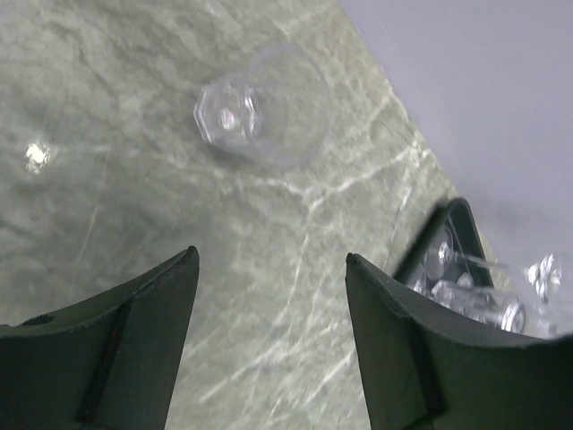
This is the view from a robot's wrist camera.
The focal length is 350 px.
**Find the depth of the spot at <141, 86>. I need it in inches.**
8.2 inches

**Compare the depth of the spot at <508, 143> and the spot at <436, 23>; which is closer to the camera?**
the spot at <436, 23>

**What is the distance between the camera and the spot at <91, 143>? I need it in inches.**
7.7 inches

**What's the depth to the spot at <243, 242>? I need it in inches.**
10.7 inches

